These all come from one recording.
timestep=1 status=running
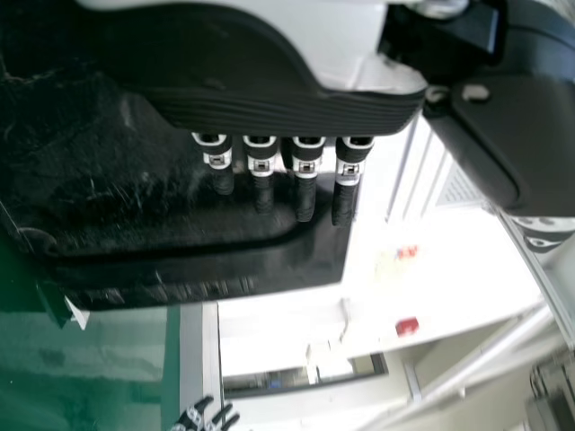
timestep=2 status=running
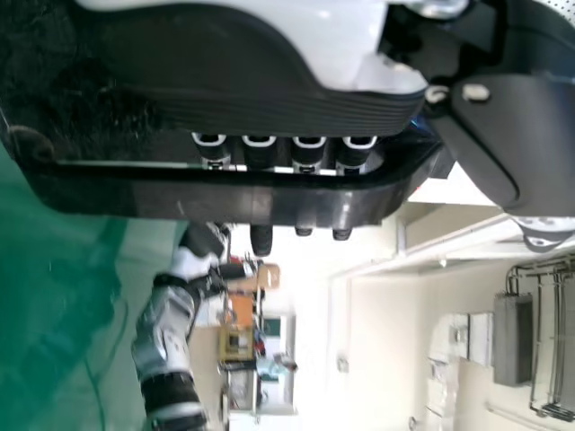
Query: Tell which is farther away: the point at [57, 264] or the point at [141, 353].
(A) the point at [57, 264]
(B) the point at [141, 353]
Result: (B) the point at [141, 353]
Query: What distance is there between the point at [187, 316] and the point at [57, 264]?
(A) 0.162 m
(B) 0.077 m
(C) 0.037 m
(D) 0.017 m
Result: (A) 0.162 m
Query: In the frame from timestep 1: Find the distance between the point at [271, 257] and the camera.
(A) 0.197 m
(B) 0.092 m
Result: (A) 0.197 m
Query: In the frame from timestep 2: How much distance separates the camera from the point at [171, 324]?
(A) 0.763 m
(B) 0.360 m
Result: (B) 0.360 m
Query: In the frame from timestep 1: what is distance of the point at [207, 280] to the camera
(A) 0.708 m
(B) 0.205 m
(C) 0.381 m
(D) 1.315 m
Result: (B) 0.205 m
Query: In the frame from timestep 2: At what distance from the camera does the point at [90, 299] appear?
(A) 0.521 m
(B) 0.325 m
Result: (B) 0.325 m
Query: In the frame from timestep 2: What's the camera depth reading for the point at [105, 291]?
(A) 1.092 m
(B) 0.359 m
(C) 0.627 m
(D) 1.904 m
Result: (B) 0.359 m
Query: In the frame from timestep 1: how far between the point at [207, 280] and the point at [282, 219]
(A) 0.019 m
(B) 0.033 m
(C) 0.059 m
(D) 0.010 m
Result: (C) 0.059 m
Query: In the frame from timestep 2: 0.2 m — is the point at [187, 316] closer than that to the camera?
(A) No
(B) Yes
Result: (A) No
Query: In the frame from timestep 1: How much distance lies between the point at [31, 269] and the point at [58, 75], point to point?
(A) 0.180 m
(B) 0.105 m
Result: (A) 0.180 m
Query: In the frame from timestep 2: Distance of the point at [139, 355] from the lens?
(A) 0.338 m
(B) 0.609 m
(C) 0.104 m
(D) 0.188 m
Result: (A) 0.338 m
